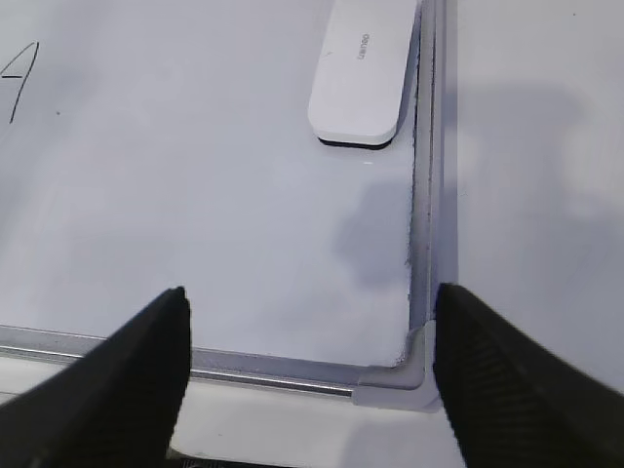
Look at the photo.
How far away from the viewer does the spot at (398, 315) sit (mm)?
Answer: It's roughly 274 millimetres from the lens.
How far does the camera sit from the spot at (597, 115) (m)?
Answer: Around 0.321 metres.
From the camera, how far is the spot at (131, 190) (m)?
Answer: Roughly 0.340 metres from the viewpoint.
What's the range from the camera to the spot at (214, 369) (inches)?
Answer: Roughly 10.6 inches from the viewpoint.
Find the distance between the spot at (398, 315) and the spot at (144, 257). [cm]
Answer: Somewhere around 16.7 centimetres.
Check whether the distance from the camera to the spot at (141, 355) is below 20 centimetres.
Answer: Yes.
